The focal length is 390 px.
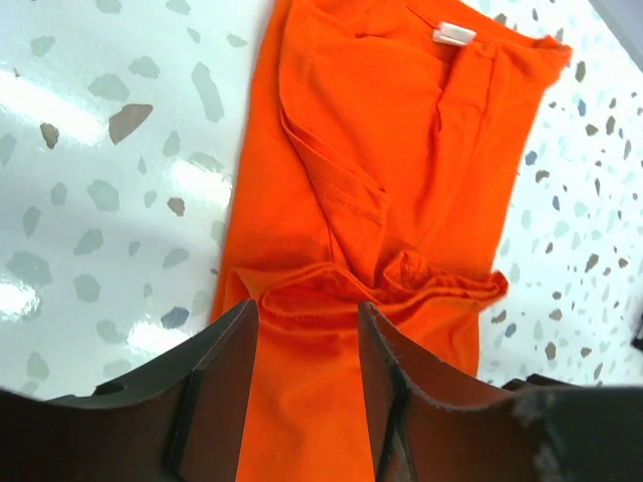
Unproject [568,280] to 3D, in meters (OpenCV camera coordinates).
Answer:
(0.241, 0.037, 0.390)

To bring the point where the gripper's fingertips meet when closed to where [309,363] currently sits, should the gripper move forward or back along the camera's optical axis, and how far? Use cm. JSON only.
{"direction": "forward", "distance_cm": 8.9}

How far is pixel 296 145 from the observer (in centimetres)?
23.1

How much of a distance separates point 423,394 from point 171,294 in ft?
0.632

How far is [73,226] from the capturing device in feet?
0.654

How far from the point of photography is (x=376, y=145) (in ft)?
0.837

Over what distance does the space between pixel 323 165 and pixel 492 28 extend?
0.174 meters

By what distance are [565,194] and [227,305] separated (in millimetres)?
329

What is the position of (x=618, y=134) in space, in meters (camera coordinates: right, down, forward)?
(0.295, -0.112, 0.393)

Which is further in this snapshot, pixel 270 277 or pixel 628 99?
pixel 628 99

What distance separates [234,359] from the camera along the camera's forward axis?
0.359ft

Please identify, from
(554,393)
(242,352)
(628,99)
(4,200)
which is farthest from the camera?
(628,99)

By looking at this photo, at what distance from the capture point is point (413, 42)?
0.848ft

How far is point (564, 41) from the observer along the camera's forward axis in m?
0.339

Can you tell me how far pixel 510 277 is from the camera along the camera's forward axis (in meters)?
0.351

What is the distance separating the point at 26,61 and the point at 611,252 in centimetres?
51.4

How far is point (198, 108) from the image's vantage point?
217 millimetres

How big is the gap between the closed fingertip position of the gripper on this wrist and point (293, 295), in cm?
7.0

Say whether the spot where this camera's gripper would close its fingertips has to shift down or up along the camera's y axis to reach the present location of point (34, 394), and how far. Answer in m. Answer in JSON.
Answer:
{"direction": "down", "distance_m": 0.054}

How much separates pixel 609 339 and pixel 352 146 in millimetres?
399

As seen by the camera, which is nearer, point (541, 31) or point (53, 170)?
point (53, 170)

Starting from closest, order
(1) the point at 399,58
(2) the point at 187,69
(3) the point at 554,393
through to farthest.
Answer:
(3) the point at 554,393, (2) the point at 187,69, (1) the point at 399,58

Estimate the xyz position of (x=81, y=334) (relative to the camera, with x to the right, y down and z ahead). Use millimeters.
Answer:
(-132, 49, 207)

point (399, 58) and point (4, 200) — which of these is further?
point (399, 58)

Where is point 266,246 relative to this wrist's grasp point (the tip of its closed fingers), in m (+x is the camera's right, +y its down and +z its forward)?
(-0.029, -0.023, 0.087)

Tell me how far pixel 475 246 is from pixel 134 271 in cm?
24.0

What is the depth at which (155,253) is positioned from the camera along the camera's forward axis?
21.8cm
